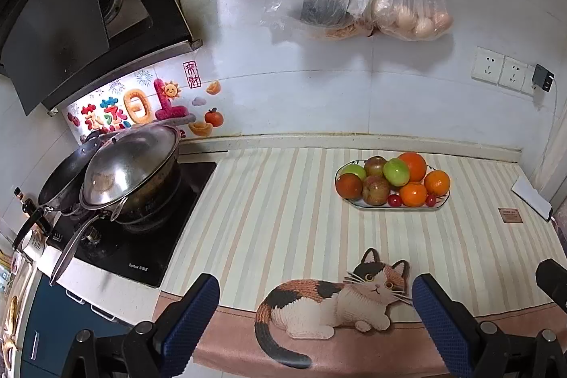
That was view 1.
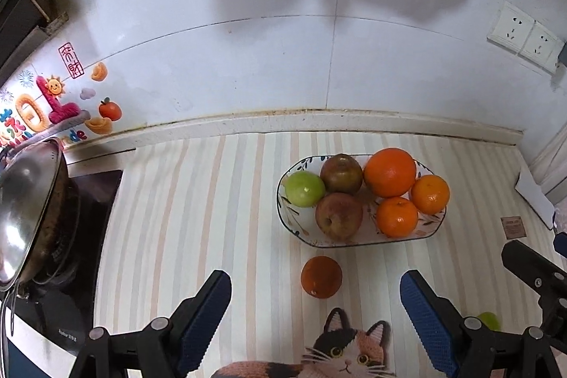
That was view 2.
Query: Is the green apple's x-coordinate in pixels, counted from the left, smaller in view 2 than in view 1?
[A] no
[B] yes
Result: B
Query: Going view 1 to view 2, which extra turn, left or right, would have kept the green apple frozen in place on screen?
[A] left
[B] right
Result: A
